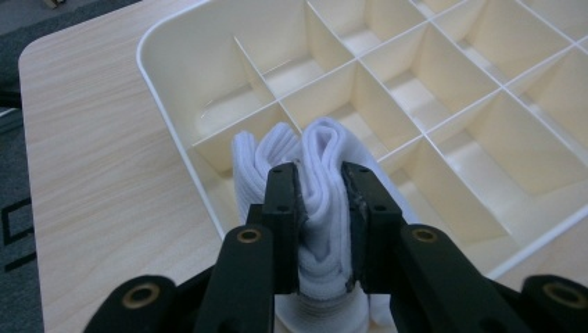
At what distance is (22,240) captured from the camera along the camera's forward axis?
86.8 centimetres

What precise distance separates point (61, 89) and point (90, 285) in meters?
0.17

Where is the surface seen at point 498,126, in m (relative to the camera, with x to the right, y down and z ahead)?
(0.130, -0.025, 0.190)

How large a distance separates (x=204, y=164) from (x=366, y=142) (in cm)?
11.3

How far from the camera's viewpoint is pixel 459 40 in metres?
0.24

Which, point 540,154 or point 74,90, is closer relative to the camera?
point 540,154

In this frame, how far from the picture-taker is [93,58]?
0.27 metres

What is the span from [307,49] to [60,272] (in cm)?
23.9

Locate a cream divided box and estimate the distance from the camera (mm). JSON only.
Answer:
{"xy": [444, 104], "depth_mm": 222}

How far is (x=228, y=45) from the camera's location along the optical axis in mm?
207

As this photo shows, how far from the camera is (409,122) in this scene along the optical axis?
0.574ft

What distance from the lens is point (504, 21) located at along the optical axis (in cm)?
21.1

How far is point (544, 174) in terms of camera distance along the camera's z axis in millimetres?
179

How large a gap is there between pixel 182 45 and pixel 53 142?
0.14 metres

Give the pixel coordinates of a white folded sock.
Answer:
(315, 172)

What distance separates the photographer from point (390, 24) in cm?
23.1

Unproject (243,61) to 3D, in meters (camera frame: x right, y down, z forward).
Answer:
(-0.036, -0.075, 0.215)

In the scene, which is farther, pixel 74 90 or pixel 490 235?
pixel 74 90

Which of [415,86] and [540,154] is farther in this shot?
[415,86]
